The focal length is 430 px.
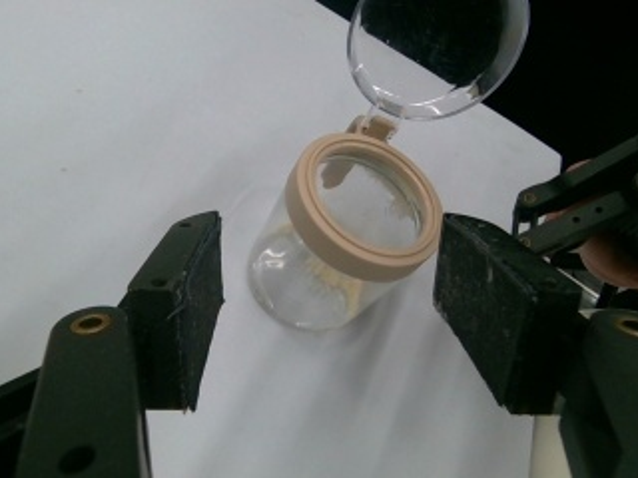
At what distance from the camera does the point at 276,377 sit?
0.243 m

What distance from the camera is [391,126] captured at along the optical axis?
23.7 centimetres

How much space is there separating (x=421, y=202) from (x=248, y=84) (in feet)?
0.670

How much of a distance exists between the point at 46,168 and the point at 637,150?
307mm

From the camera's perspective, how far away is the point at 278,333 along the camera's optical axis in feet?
0.843

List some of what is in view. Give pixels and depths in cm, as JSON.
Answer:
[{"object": "jar", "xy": [343, 247], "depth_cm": 19.1}, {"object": "lid", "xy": [437, 50], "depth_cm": 21.9}]

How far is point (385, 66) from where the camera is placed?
22.3 centimetres

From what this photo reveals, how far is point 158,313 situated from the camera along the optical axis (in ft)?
0.233

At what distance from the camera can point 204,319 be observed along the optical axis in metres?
0.086

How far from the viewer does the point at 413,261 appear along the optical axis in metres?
0.202

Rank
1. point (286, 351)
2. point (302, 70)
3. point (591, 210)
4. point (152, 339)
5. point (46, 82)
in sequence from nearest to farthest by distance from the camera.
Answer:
1. point (152, 339)
2. point (591, 210)
3. point (286, 351)
4. point (46, 82)
5. point (302, 70)

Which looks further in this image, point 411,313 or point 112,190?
point 411,313

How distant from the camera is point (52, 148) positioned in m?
0.259

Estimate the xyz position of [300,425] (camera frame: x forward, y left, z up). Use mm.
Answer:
(235, 11, -101)

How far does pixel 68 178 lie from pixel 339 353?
0.198 meters

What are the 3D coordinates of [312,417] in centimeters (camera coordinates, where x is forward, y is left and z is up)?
(24.0, 0.4, -9.9)

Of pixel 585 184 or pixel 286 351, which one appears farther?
pixel 286 351

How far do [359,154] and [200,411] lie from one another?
15.8cm
